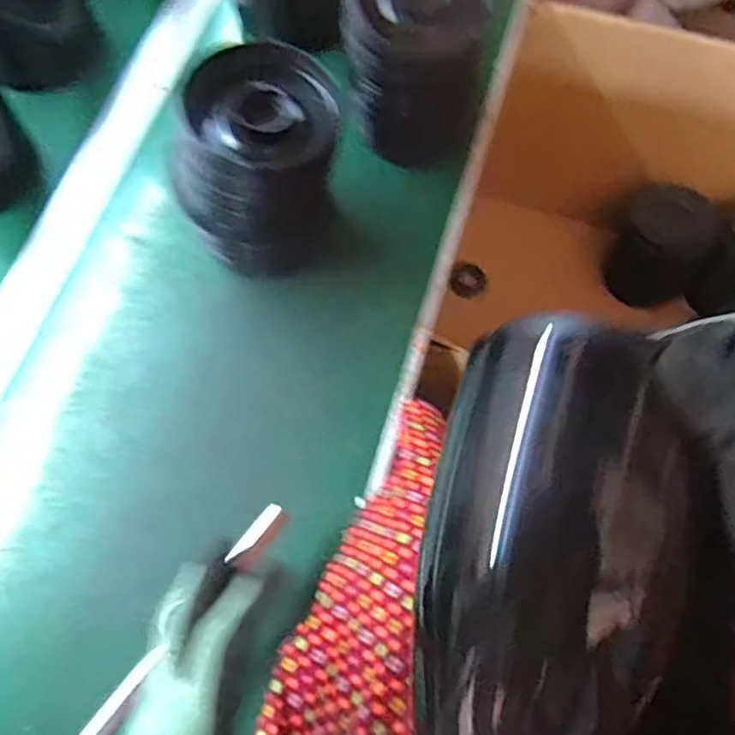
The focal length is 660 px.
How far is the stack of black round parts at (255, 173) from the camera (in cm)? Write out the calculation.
Edge pixels: (258, 41), (258, 276)
Real size ≈ 19.9 cm
Apparent size = 276 - 41 = 235 px
Distance from the camera = focal length × real size / apparent size = 660 × 19.9 / 235 = 55.9 cm
